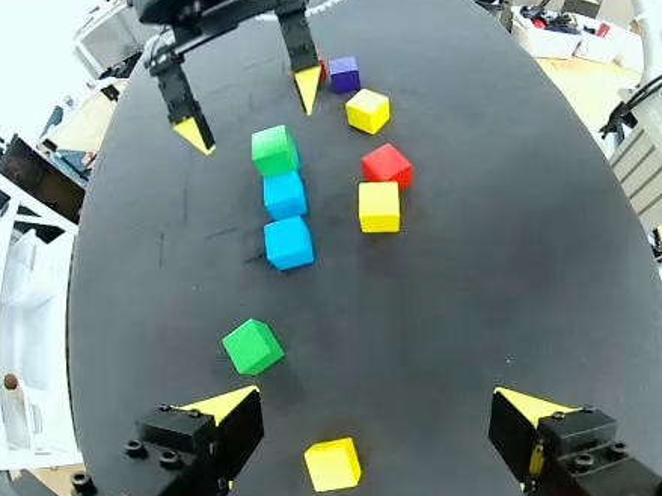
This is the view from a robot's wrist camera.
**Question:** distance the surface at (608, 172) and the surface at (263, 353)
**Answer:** 38.2 centimetres

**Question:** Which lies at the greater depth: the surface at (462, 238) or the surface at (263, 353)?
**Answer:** the surface at (462, 238)

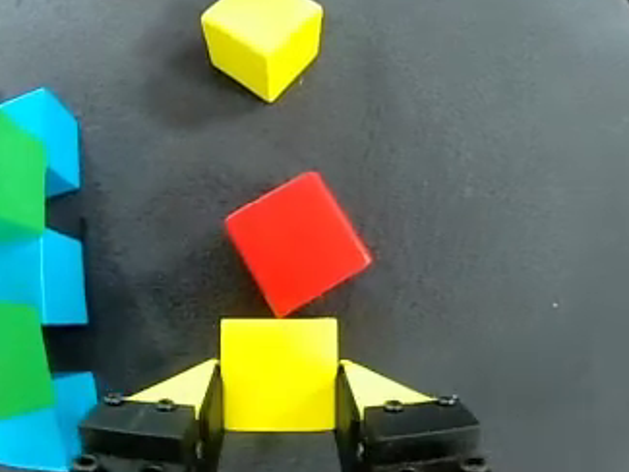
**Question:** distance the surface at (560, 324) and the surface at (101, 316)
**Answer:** 17.3 centimetres

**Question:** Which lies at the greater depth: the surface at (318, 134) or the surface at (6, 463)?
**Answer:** the surface at (318, 134)

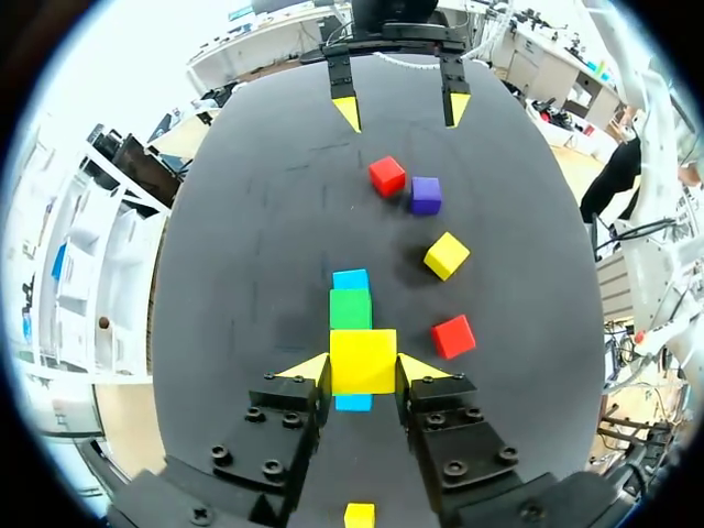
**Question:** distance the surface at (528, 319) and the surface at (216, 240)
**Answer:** 40.7 centimetres

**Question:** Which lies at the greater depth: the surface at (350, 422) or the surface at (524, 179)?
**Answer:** the surface at (524, 179)

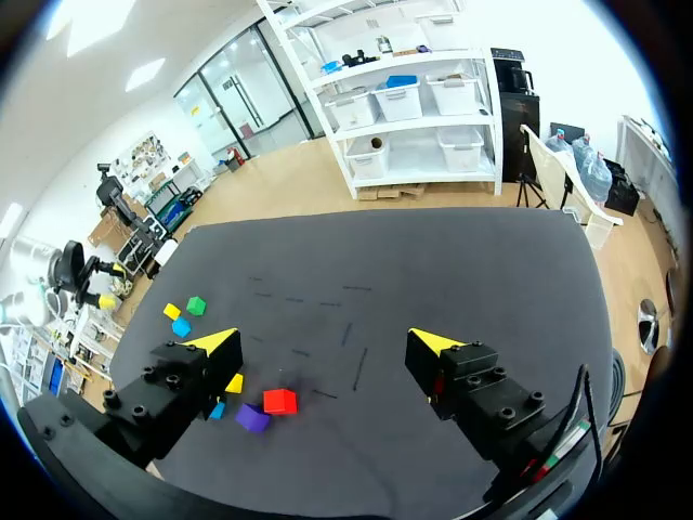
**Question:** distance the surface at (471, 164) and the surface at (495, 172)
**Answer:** 18.0 centimetres

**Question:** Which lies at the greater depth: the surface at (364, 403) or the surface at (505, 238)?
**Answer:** the surface at (505, 238)

